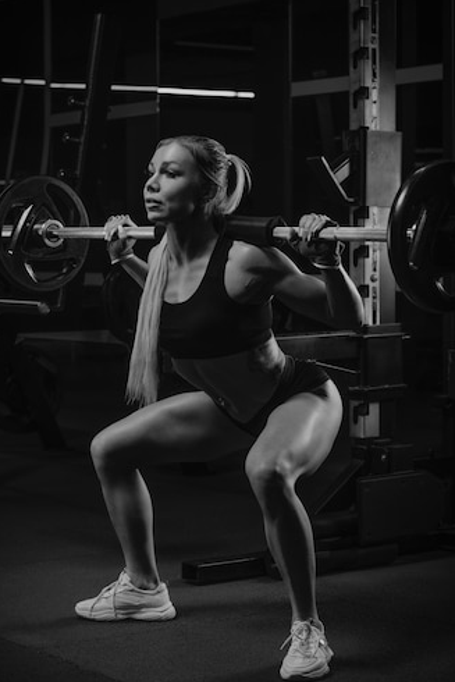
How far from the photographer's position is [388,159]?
3634 mm

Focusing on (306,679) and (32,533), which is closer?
(306,679)

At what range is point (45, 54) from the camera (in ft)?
26.5

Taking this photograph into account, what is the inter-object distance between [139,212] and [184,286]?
468 cm

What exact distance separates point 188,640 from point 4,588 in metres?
0.72

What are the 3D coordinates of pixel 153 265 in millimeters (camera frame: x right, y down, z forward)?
(-171, -176, 3109)

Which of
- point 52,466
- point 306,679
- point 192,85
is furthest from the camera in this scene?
point 192,85

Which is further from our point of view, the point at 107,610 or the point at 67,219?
the point at 67,219

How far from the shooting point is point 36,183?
12.5 feet

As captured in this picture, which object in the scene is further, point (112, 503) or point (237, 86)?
point (237, 86)

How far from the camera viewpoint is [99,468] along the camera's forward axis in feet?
10.3

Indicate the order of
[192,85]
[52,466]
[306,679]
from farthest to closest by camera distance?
[192,85], [52,466], [306,679]

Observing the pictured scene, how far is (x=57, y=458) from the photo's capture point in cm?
570

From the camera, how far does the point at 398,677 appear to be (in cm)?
277

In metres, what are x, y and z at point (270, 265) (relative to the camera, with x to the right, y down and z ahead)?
(0.09, -0.16, 2.90)

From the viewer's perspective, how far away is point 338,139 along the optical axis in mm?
7558

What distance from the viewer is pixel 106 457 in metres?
3.10

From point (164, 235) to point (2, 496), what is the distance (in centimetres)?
203

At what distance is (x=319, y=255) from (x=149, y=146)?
4.91 metres

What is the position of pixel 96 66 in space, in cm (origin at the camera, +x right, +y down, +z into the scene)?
(-49, -102, 498)

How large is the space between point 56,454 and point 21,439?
1.76 ft

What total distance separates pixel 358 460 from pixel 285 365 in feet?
2.86

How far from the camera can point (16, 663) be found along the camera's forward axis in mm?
2872
